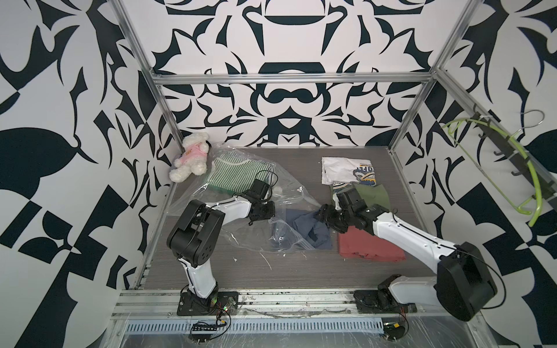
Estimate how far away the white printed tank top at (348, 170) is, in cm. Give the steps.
Physical size ≈ 25.8 cm
Opposite edges: (321, 169), (374, 172)
Size in pixels = √((374 − 321)² + (172 − 169)²) = 53 px
Focal length ≈ 220 px
Depth = focal length × physical size / size in pixels = 220 × 25.8 / 53 = 107.1 cm
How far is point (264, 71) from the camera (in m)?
0.95
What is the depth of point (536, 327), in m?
0.58
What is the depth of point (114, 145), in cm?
74.1
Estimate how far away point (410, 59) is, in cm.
90.5
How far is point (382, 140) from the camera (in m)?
1.24
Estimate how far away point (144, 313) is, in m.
0.74
